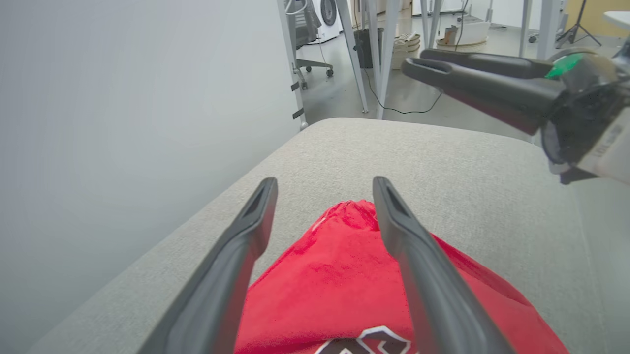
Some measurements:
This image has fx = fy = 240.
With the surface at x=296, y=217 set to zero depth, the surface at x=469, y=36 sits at 190.6cm.
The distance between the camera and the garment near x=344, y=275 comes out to 22.5cm.
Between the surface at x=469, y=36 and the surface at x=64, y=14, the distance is 284.3cm.
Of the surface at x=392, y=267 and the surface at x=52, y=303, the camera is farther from the surface at x=52, y=303.
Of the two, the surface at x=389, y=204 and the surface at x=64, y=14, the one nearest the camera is the surface at x=389, y=204.
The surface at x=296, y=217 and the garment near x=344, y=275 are 12.1cm apart.
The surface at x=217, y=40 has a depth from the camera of 54.0cm.
